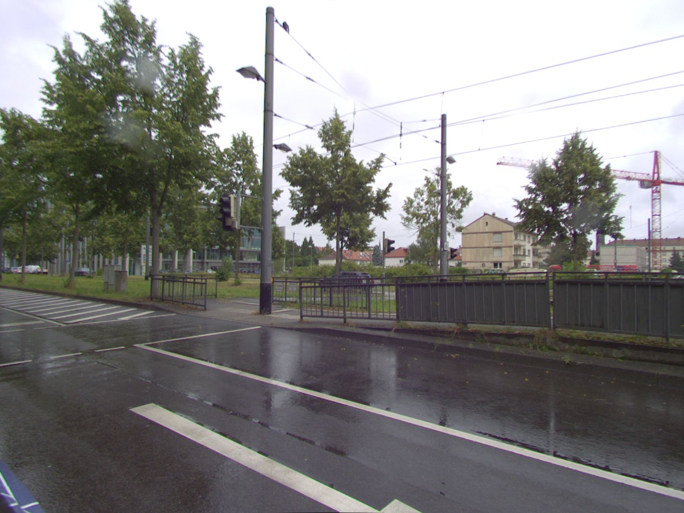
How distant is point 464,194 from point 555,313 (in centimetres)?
2786

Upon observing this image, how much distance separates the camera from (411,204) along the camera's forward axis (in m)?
34.6

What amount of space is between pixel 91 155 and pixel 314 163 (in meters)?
11.2

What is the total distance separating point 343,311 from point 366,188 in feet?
51.7

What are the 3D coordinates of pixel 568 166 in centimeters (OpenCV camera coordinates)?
(1418, -546, 2696)

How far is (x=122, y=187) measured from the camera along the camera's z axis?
18.0 m

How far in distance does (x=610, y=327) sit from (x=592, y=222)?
83.9 feet

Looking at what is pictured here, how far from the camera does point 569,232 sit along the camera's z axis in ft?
90.8

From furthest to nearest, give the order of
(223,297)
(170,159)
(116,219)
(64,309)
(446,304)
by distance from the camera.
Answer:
1. (116,219)
2. (170,159)
3. (223,297)
4. (64,309)
5. (446,304)

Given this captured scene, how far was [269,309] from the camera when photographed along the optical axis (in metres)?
11.2

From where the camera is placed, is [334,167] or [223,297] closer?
[223,297]

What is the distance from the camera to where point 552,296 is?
6.72 meters

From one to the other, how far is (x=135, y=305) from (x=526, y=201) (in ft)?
81.7

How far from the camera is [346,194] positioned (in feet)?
81.2

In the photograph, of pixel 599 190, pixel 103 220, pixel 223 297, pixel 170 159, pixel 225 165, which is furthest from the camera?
pixel 103 220

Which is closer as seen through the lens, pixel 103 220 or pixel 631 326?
pixel 631 326

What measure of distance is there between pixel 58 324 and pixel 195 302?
4.21 metres

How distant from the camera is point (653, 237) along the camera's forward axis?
16075mm

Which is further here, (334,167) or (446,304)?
(334,167)

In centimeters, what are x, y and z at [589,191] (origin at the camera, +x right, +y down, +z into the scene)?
(1490, -382, 2599)

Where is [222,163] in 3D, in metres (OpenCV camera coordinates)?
(-8.92, -6.80, 31.69)

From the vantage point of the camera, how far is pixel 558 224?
97.3 ft

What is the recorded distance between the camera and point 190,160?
1486 centimetres
